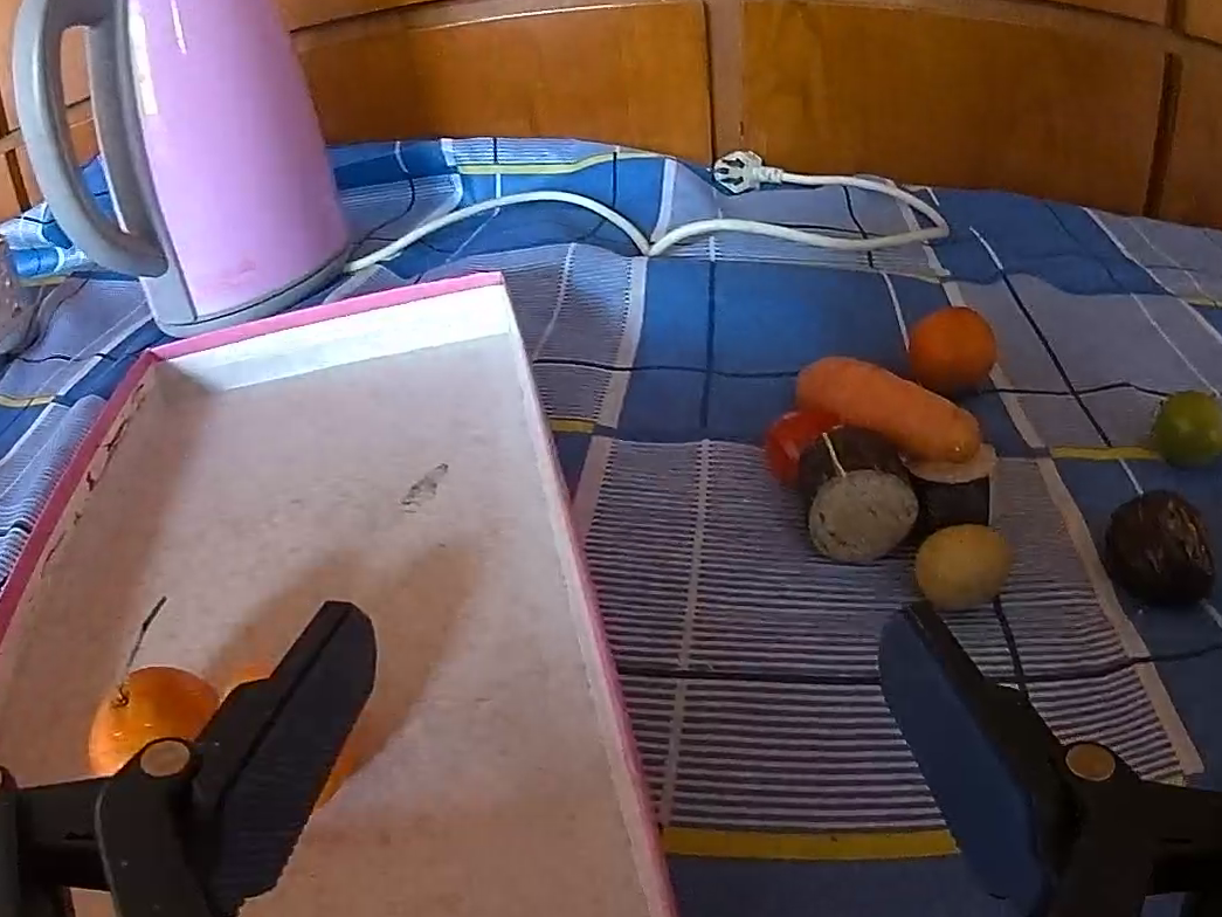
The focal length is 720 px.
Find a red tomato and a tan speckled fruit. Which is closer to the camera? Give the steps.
Red tomato: at (791, 431), depth ≈ 23.7 cm
Tan speckled fruit: at (959, 563), depth ≈ 18.3 cm
Compare the depths: 18.3 < 23.7
Closer: tan speckled fruit
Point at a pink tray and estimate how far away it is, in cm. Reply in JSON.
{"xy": [478, 895], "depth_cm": 12.5}
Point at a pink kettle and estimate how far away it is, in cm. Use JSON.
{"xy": [232, 225], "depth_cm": 34.9}
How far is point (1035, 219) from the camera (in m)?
0.445
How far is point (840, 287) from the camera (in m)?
0.360
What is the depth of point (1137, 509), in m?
0.189
